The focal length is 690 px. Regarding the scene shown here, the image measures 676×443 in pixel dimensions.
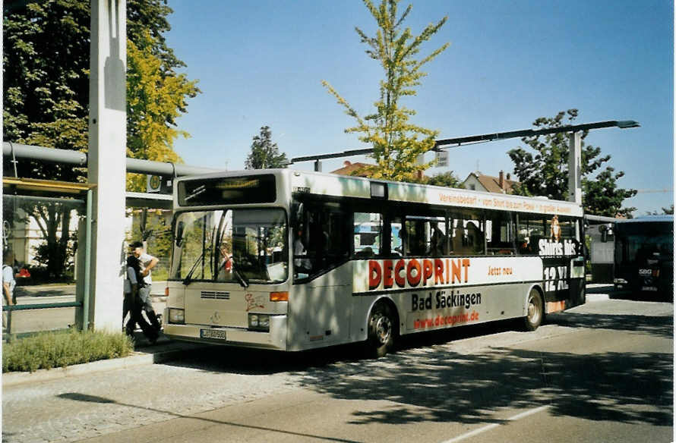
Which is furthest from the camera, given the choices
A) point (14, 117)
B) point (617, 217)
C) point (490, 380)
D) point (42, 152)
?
point (617, 217)

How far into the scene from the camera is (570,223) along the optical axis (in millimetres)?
17781

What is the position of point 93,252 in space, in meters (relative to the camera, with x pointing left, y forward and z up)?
(3.95, 11.22, -0.50)

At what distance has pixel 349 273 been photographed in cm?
1103

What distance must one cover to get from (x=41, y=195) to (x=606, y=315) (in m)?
15.6

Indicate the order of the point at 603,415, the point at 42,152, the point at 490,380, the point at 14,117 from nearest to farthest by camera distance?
the point at 603,415, the point at 490,380, the point at 42,152, the point at 14,117

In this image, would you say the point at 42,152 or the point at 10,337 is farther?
the point at 42,152

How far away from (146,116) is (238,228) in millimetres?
16013

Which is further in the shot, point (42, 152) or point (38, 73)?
point (38, 73)

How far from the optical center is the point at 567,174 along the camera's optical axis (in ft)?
147

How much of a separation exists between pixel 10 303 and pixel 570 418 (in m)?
8.08

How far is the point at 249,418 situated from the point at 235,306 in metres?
3.03

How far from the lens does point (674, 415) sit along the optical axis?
7469 mm

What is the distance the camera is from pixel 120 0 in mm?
11344

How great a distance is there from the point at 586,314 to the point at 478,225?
26.5ft

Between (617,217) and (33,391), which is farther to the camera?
(617,217)

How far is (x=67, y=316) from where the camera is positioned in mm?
11062

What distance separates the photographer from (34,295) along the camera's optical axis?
1055cm

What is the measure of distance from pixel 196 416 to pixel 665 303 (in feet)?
72.7

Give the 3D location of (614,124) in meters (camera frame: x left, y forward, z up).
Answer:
(-9.40, 23.58, 3.32)

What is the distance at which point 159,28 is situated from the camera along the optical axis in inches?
1228

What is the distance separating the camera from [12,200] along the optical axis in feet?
33.7

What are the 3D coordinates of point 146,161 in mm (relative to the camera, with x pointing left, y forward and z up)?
(5109, 18453, 1609)
